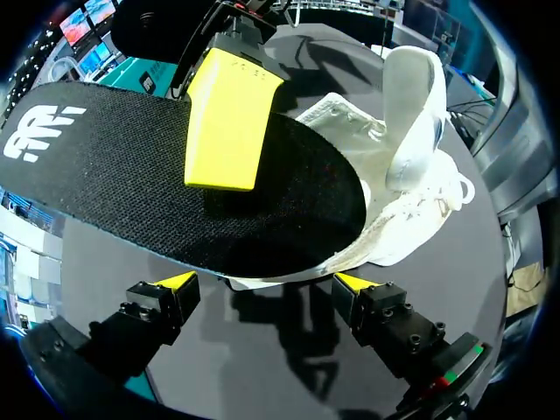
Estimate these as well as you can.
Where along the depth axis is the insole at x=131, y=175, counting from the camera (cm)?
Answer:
4.3 cm
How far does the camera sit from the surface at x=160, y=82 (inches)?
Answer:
12.3 in
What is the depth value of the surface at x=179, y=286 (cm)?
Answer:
8.3 cm
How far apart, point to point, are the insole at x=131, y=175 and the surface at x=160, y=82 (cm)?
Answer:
47.1 cm
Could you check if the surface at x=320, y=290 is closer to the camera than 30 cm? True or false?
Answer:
true
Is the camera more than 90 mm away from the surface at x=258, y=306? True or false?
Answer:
true
